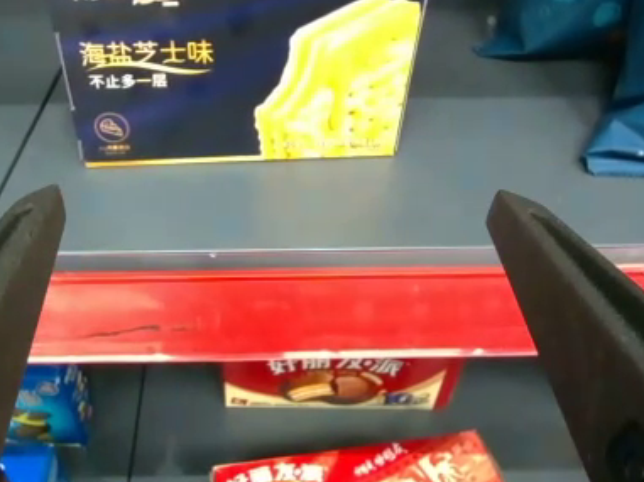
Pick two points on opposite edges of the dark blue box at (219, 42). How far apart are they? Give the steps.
Actual span ≈ 15.7 cm
Edges: (58, 48), (419, 35)
Apparent span = sqrt((419 - 58)^2 + (48 - 35)^2) = 361 px
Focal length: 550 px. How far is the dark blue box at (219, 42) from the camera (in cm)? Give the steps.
Depth = focal length * actual span / apparent span = 550 * 15.7 / 361 = 23.9 cm
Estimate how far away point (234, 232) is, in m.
0.240
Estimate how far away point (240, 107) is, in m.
0.260
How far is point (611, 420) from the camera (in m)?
0.082
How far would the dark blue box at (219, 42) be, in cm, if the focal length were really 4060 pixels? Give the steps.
Depth = focal length * actual span / apparent span = 4060 * 15.7 / 361 = 176.6 cm
